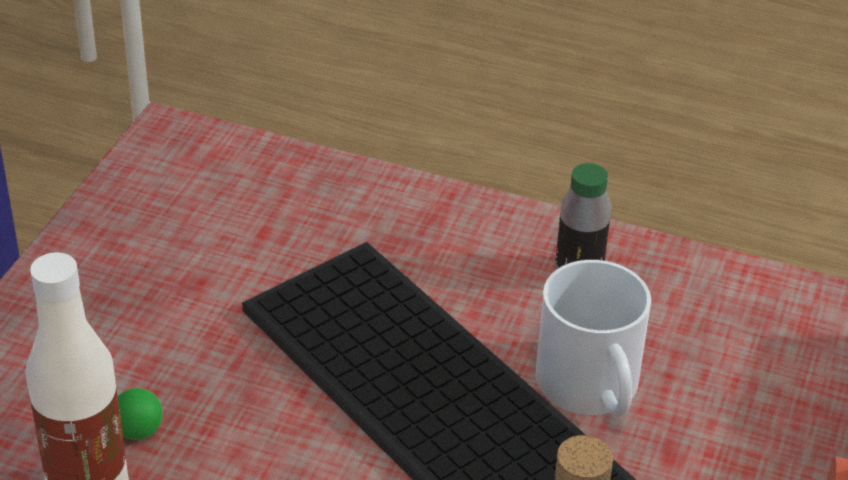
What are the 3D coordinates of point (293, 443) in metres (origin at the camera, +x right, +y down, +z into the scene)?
(-0.101, 0.158, 1.325)

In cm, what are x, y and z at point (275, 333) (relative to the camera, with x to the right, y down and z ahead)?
(-12.2, 7.7, 139.8)

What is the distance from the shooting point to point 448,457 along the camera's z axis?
1299 millimetres

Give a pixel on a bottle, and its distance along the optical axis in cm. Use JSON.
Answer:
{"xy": [584, 217], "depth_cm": 141.5}

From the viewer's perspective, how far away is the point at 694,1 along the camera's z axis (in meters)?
3.24

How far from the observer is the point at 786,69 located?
3.08 m

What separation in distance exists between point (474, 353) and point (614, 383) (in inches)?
4.67

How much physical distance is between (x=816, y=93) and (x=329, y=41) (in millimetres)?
877

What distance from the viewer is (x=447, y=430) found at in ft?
4.32

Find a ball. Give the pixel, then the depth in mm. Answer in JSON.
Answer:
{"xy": [139, 413], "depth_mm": 1298}

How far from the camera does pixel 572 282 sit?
4.485 feet

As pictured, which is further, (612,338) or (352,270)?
(352,270)

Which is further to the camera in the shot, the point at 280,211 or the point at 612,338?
the point at 280,211

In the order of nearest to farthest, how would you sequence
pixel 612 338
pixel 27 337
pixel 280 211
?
pixel 612 338 < pixel 27 337 < pixel 280 211

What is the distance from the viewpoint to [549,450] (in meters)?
1.30

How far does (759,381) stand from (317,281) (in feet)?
1.23

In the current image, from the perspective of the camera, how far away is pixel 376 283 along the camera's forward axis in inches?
56.72

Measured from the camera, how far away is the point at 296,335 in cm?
139.1

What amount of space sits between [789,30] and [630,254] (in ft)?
5.86
